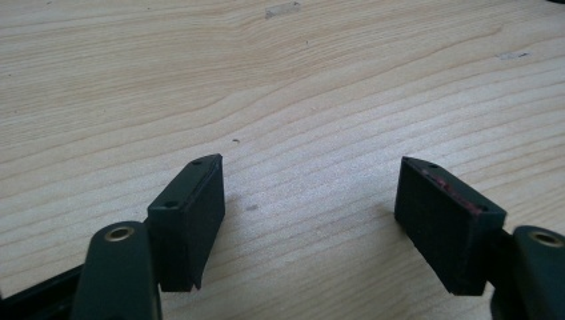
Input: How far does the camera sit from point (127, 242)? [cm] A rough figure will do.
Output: 6
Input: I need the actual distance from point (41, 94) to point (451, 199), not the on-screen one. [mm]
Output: 175
